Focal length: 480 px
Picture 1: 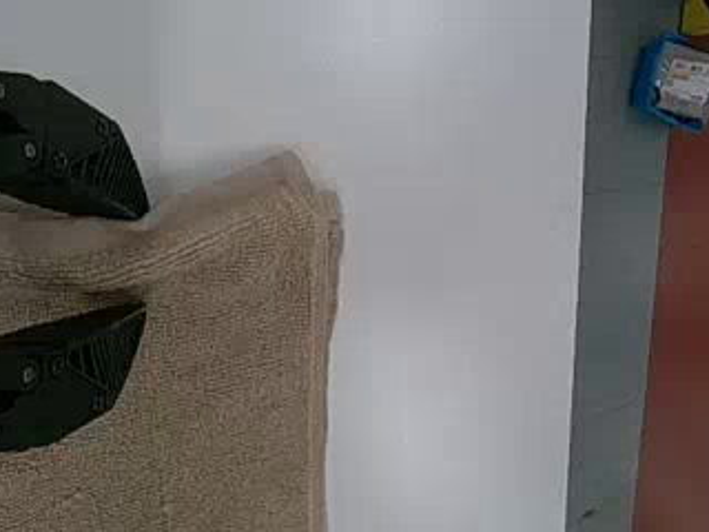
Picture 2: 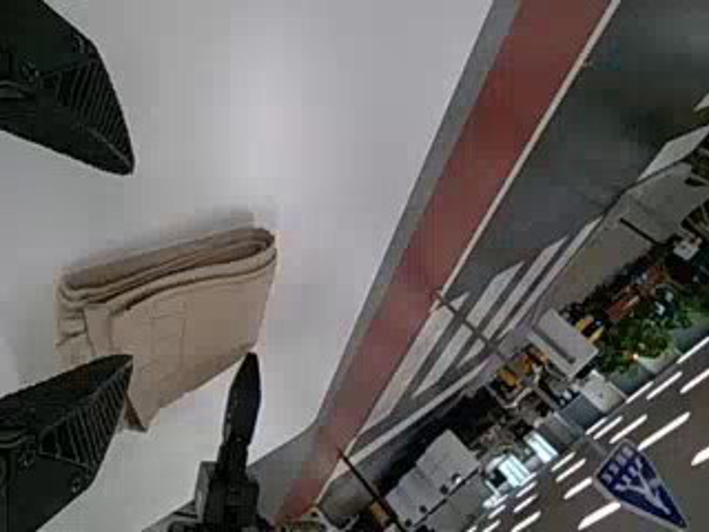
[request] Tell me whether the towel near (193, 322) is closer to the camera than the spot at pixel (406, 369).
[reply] yep
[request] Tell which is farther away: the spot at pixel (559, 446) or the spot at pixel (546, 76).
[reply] spot at pixel (559, 446)
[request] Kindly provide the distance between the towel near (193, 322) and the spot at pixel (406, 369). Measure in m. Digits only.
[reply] 4.36
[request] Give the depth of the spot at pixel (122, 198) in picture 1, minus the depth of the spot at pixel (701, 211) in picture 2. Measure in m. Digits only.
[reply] -8.47
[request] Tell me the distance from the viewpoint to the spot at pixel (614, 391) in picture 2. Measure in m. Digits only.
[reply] 9.05
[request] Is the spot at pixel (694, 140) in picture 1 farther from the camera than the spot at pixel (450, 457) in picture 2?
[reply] nope
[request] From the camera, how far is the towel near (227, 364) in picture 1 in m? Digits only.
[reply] 0.22
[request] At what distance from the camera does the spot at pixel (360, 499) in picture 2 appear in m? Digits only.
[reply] 7.34
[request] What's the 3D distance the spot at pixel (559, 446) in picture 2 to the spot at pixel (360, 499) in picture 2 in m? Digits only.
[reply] 3.27
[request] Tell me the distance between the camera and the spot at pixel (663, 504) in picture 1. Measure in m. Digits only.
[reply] 2.23
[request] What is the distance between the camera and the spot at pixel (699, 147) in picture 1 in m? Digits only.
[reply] 1.88
